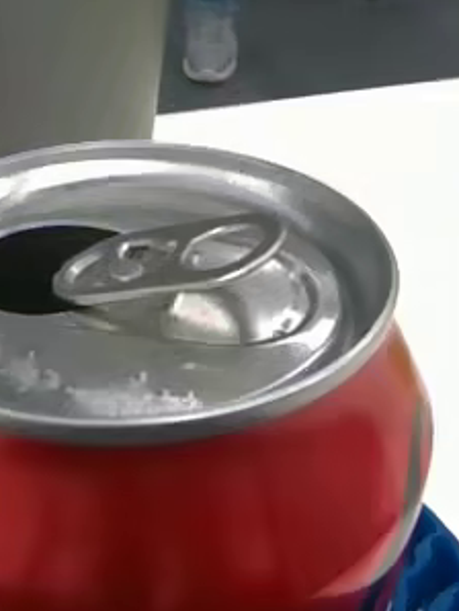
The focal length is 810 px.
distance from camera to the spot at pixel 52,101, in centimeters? 13.6
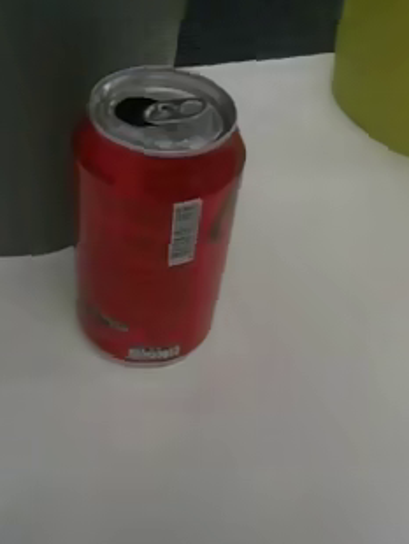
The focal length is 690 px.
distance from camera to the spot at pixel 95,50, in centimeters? 28.0
